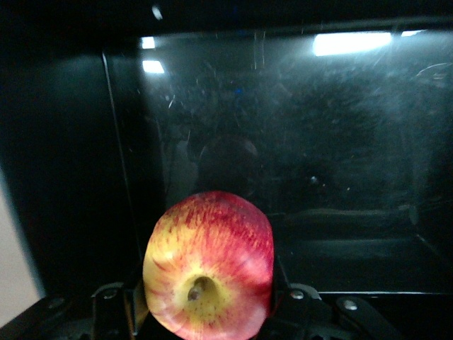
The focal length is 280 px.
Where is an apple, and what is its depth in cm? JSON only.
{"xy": [209, 263], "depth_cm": 11.6}
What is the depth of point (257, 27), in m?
0.18
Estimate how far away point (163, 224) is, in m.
0.13
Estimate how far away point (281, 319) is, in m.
0.09
